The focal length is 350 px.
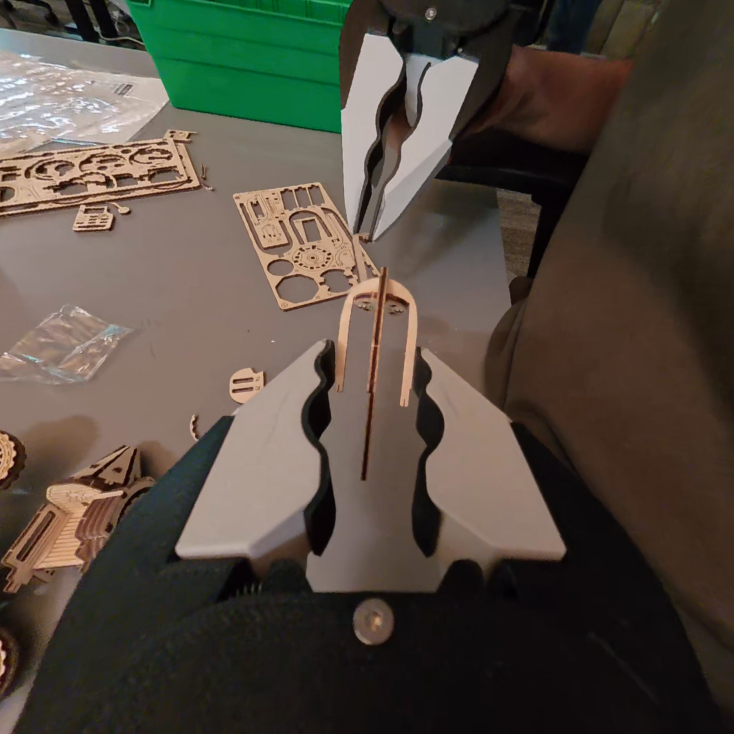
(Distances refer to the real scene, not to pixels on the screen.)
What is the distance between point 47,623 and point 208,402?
0.12 meters

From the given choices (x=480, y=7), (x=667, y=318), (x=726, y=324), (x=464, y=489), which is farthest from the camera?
(x=480, y=7)

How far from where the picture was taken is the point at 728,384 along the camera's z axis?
0.13 m

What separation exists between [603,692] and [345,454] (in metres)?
0.18

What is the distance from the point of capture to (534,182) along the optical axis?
32.5 cm

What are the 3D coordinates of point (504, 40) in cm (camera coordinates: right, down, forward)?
(7.1, -16.8, 18.8)

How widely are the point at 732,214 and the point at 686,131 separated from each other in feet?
0.21

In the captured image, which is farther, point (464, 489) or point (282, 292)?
point (282, 292)

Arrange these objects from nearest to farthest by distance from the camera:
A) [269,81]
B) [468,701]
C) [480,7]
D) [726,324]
1. [468,701]
2. [726,324]
3. [480,7]
4. [269,81]

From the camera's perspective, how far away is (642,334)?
164 millimetres

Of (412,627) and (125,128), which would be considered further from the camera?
(125,128)

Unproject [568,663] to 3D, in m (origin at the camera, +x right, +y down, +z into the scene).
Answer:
(0.027, 0.039, 0.043)

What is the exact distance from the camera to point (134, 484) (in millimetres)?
163

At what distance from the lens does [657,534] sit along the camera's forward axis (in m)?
0.13

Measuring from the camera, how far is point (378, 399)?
236mm

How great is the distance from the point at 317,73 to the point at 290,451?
47.1 centimetres

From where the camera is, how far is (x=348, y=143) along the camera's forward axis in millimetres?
199

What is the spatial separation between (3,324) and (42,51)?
1.730 ft

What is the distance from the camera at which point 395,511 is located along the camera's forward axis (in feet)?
0.64

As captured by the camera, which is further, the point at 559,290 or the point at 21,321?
the point at 21,321

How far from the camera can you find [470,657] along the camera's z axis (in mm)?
44

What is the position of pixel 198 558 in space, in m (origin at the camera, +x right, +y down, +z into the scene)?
(-0.030, 0.034, 0.062)

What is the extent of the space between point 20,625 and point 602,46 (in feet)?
15.57
